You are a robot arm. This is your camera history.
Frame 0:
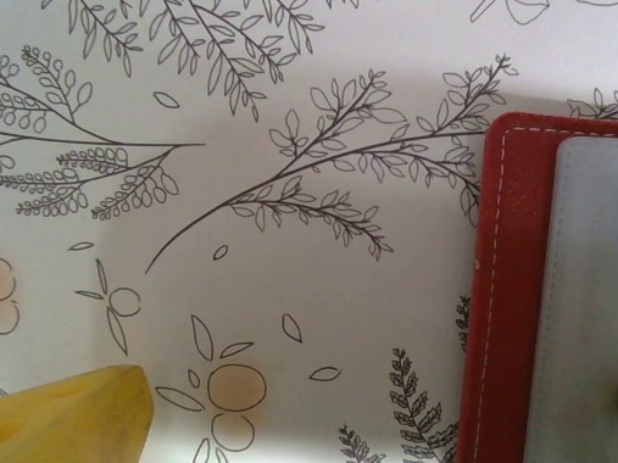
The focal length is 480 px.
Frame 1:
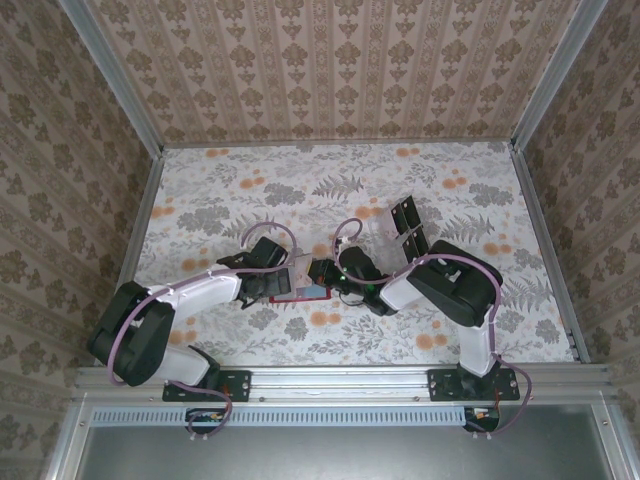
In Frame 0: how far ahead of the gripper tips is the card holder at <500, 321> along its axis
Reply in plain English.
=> The card holder at <500, 321>: 7 mm.
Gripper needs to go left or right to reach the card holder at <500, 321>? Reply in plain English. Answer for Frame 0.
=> Looks like right.
